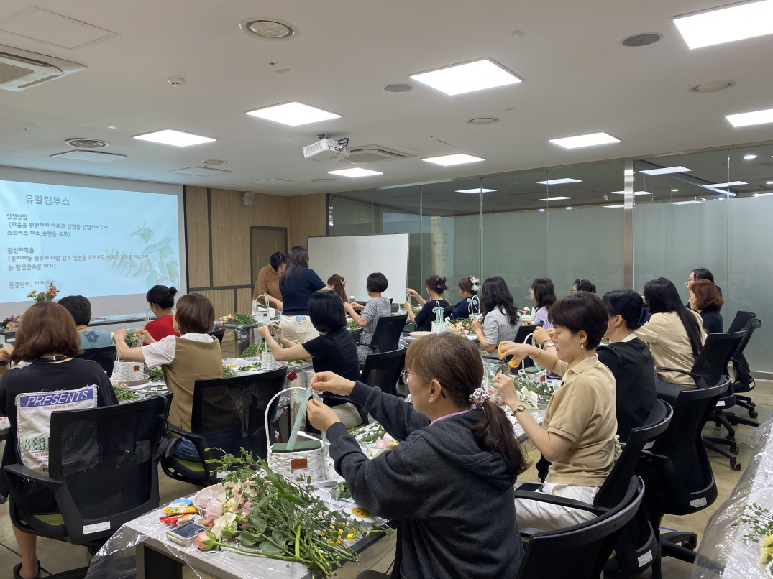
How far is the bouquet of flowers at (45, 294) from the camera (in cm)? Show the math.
Opposite edges: (28, 297), (56, 287)
True span ≈ 31.3 cm
Span in pixels = √((56 − 28)² + (297 − 287)²) = 30 px
Focal length ≈ 550 px
Distance = focal length × true span / span in pixels = 550 × 31.3 / 30 = 573.8 cm
